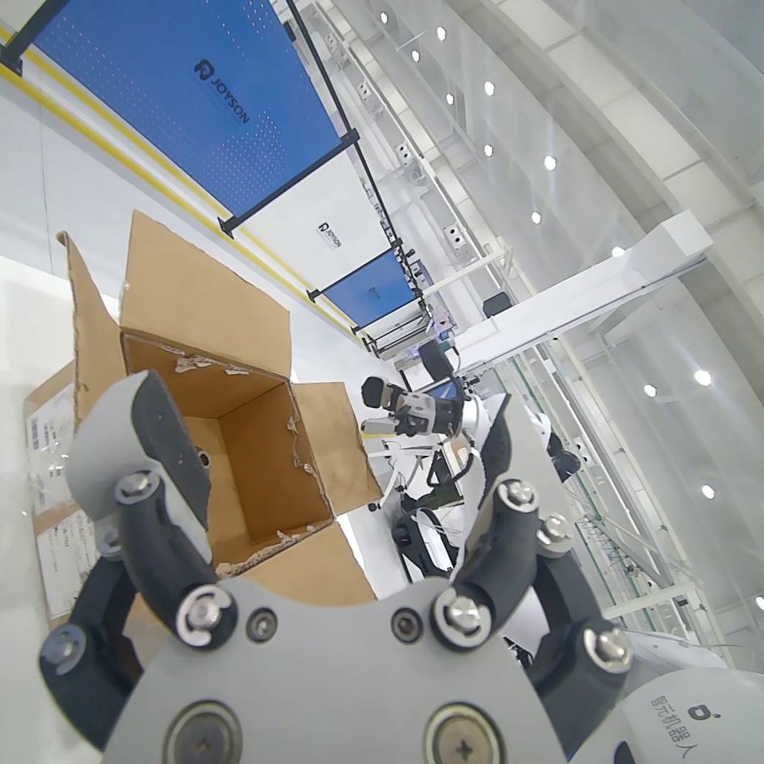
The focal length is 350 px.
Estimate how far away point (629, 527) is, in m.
6.537
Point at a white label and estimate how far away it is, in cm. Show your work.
Pixel: (49, 428)
Endpoints: (49, 400), (49, 508)
Size in the image = 508 - 400 = 108 px
True size ≈ 10.3 cm
Depth = focal length * true size / size in the image = 350 * 10.3 / 108 = 33.4 cm
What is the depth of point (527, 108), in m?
6.114
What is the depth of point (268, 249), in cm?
292.9
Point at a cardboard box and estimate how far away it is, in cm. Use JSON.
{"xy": [290, 465], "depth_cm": 54.3}
